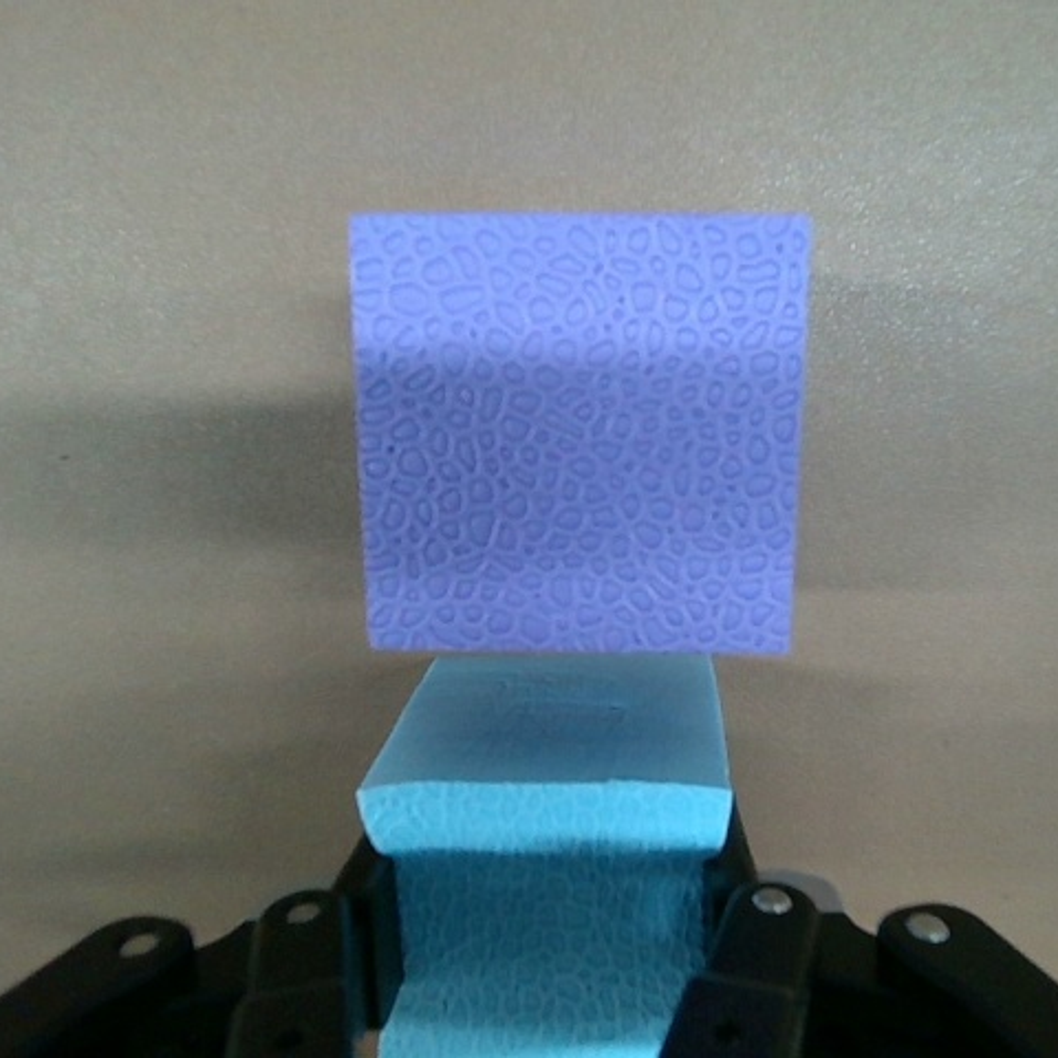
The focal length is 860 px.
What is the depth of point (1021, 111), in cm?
15.9
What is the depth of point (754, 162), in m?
0.162
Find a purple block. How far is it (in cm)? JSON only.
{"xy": [580, 384], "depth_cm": 11.1}
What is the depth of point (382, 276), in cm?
10.8
